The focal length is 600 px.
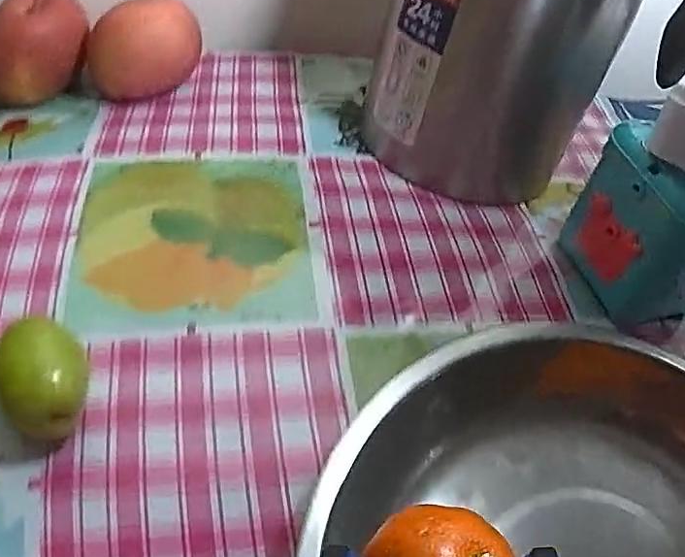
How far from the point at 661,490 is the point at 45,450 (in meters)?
0.258

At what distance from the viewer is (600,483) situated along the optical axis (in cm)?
22.2

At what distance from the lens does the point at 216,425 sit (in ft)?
0.718

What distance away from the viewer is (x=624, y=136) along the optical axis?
260 mm

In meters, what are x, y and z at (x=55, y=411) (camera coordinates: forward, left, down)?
(0.187, 0.101, 0.041)

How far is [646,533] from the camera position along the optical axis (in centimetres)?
20.9

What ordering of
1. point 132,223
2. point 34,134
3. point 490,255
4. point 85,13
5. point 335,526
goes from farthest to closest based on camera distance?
point 85,13
point 34,134
point 490,255
point 132,223
point 335,526

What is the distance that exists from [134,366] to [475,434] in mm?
141

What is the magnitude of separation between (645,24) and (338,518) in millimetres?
473

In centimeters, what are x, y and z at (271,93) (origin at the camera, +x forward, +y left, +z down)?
(38.1, 4.9, -12.3)

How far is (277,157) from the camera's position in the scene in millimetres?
332

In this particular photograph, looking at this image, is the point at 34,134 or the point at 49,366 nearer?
the point at 49,366

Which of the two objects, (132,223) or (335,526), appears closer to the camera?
(335,526)

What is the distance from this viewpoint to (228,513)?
0.196m

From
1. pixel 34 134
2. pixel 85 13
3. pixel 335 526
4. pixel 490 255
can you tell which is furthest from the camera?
pixel 85 13

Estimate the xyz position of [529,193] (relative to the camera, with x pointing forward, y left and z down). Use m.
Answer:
(0.340, -0.108, -0.053)

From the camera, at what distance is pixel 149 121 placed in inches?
13.43

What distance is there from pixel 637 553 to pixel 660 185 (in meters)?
0.163

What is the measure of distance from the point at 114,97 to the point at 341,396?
0.855ft

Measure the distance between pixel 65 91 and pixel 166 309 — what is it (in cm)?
21.5

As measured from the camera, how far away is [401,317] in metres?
0.265

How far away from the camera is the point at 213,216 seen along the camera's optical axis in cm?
29.0

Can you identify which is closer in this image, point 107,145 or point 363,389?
point 363,389
